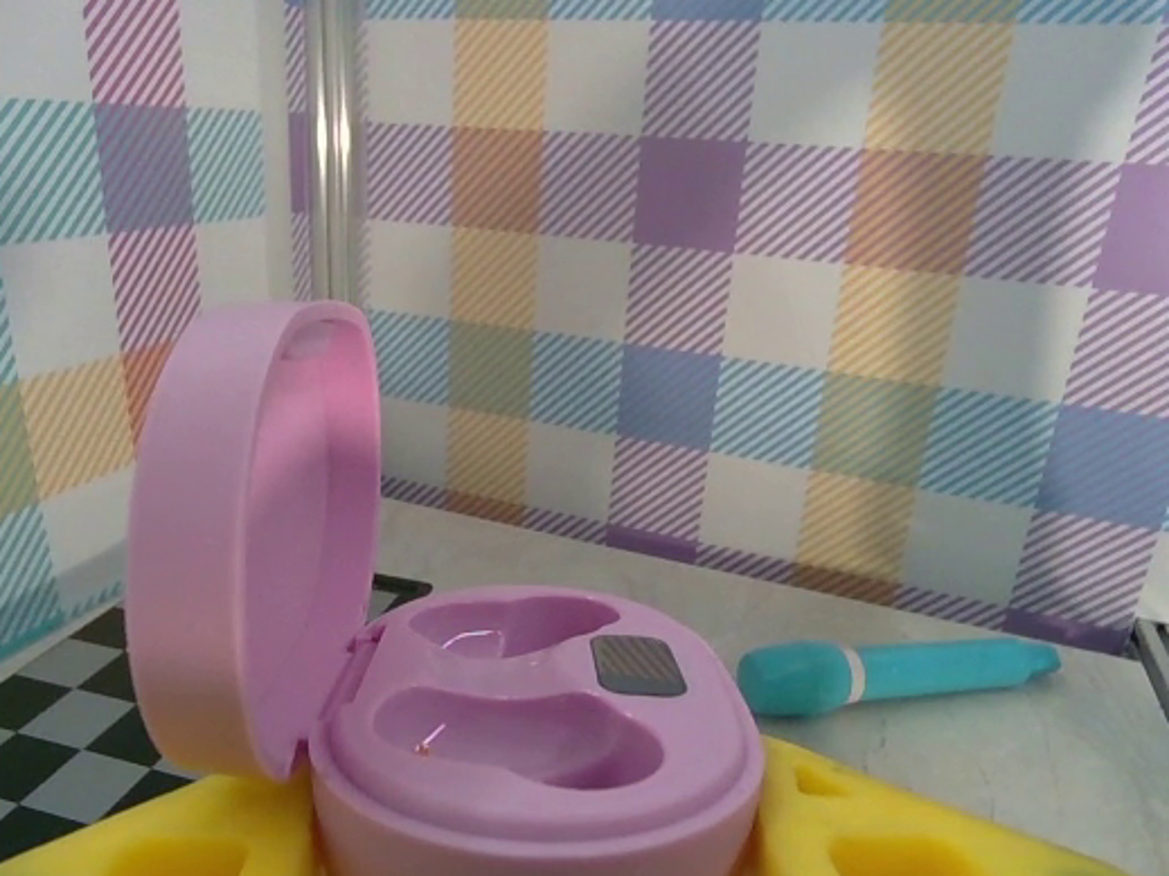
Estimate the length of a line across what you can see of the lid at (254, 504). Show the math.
Actual span ≈ 3.6 cm
Edges: (229, 771), (274, 305)
Span in the image = √((274 − 229)² + (771 − 305)²) = 468 px
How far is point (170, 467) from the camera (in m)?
0.058
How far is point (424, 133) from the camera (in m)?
0.811
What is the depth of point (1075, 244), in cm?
64.0
